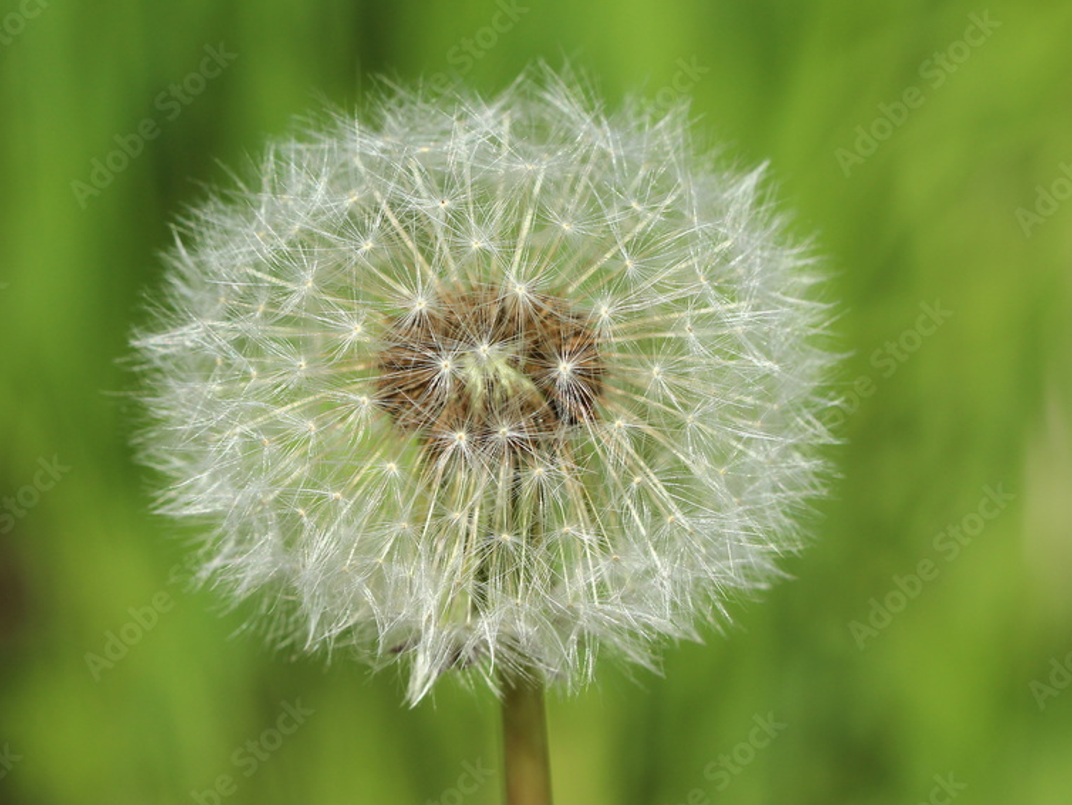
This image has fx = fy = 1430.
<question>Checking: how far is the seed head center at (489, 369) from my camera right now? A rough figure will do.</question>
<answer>4 inches</answer>
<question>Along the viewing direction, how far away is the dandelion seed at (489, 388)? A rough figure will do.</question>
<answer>4 inches</answer>
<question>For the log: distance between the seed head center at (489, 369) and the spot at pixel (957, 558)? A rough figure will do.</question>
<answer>2 inches</answer>
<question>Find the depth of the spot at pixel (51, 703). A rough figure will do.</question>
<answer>5 inches</answer>
